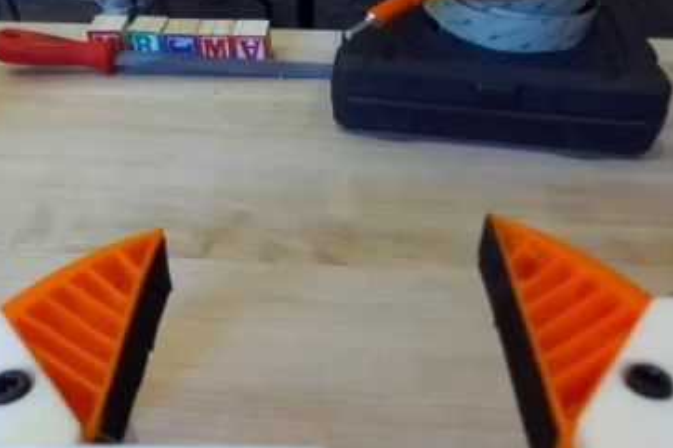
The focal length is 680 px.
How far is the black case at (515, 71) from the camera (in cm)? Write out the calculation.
Real size ≈ 22.5 cm
Edge pixels: (337, 55), (670, 85)
Apparent size = √((670 - 337)² + (85 - 55)²) = 334 px
Distance from the camera = focal length · real size / apparent size = 680 · 22.5 / 334 = 45.8 cm
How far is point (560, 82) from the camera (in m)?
0.460
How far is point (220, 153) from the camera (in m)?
0.494
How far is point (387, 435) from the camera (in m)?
0.318
